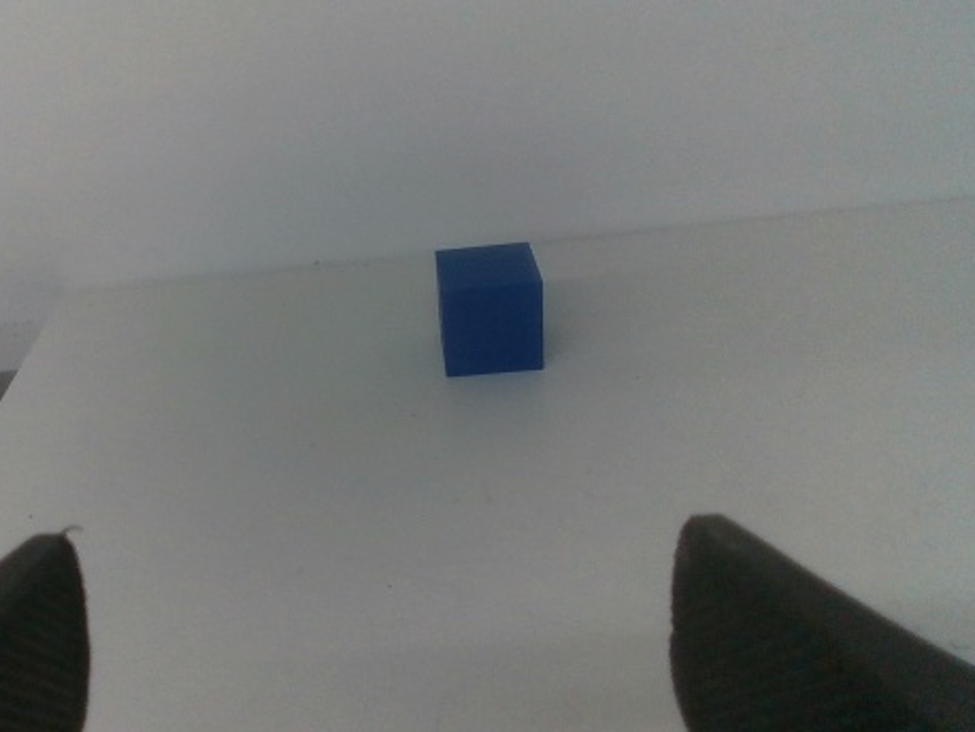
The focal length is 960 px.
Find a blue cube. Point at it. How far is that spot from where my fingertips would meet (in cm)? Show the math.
Where the fingertips would meet: at (387, 585), depth ~ 11.9 cm
Blue cube: at (486, 275), depth ~ 49.2 cm
Forward = object depth - fingertip depth = 49.2 - 11.9 = 37.3 cm
Right of the fingertips ~ 6.2 cm
Down from the fingertips ~ -6.9 cm
Distance = sqrt(forward**2 + right**2 + down**2) = sqrt(37.3**2 + 6.2**2 + (-6.9)**2) = 38.4 cm
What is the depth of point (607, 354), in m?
0.516
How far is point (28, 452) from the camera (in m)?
0.504
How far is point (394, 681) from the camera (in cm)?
34.7
